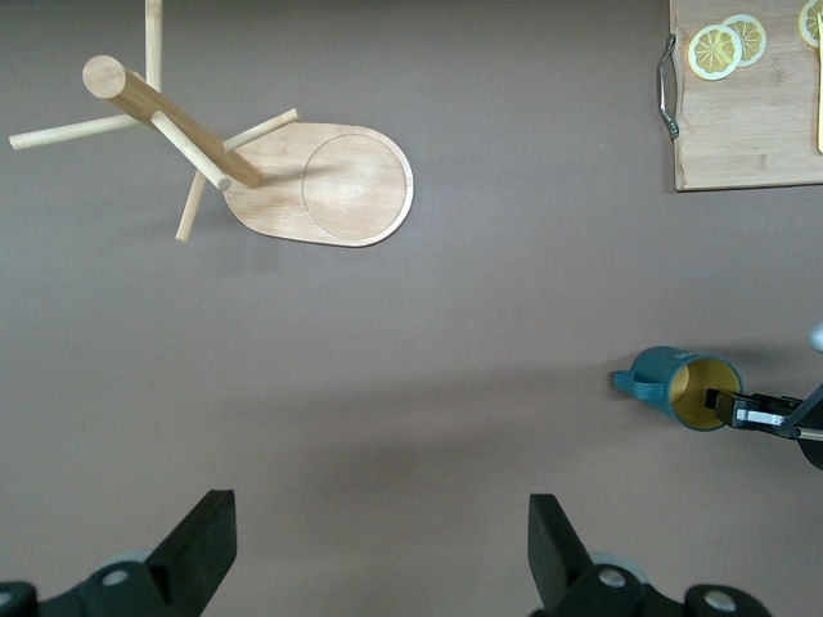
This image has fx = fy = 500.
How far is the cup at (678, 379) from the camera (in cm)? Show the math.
Real span ~ 7.2 cm
Opposite edges: (661, 412), (694, 352)
Apparent span = sqrt((694 - 661)**2 + (412 - 352)**2) = 68 px
Depth = focal length * real span / apparent span = 500 * 7.2 / 68 = 52.9 cm
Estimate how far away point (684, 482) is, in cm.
61.5
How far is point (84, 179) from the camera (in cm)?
57.0
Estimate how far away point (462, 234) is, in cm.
58.7
